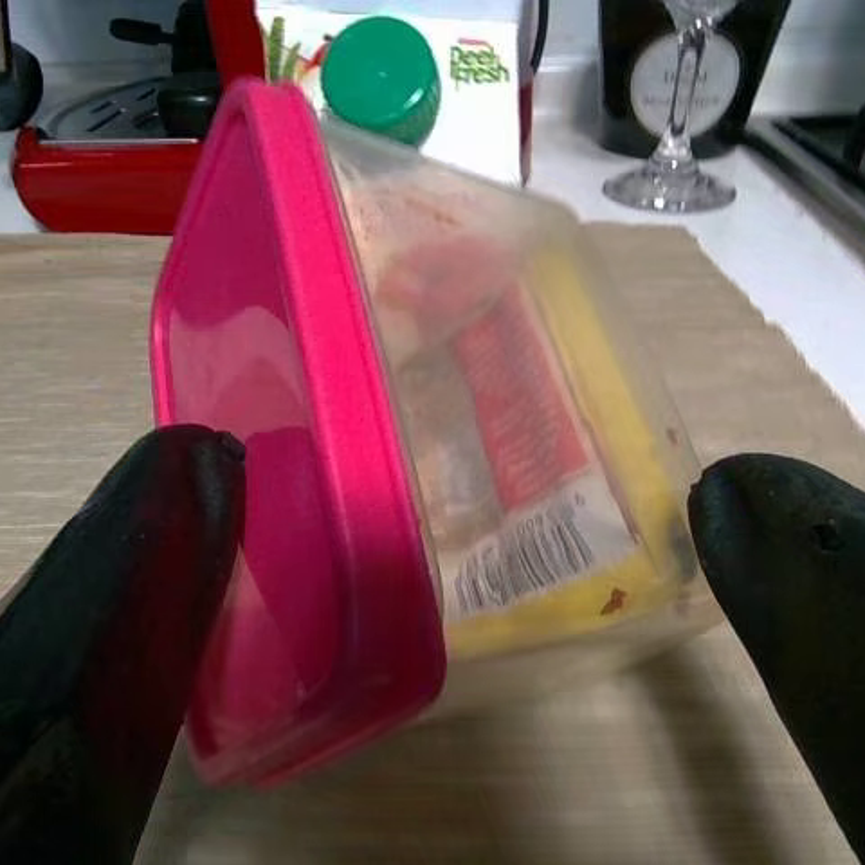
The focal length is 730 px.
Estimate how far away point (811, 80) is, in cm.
46.5
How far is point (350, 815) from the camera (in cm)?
11.9
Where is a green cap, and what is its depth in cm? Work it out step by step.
Location: (384, 74)
Edge pixels: (327, 54), (440, 95)
Span in the image = √((440 − 327)² + (95 − 54)²) = 120 px
True span ≈ 3.0 cm
Distance from the camera = focal length × true span ÷ span in the image = 730 × 3.0 ÷ 120 = 18.2 cm
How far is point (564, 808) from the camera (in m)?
0.118
